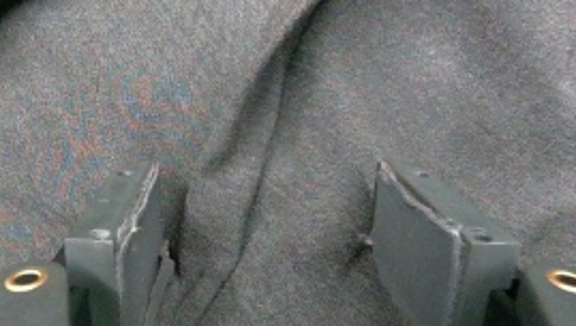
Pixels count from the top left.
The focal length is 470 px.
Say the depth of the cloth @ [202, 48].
0.116 m from the camera.
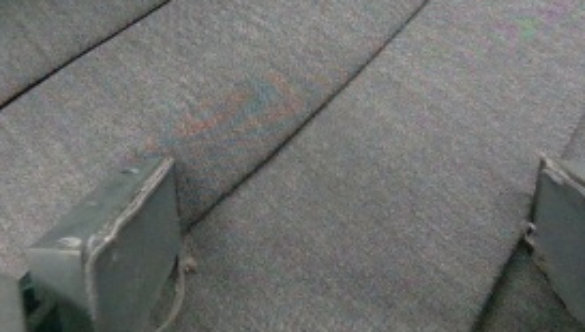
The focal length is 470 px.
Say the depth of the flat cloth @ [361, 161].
0.097 m from the camera.
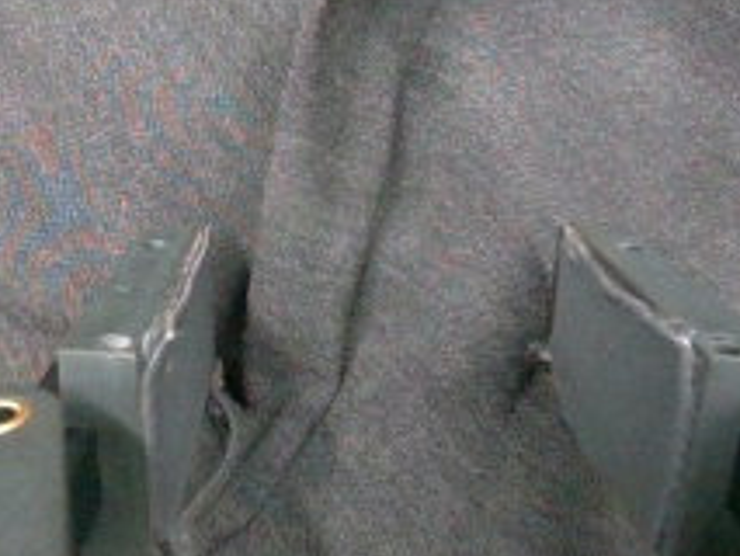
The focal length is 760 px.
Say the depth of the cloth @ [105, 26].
0.137 m from the camera.
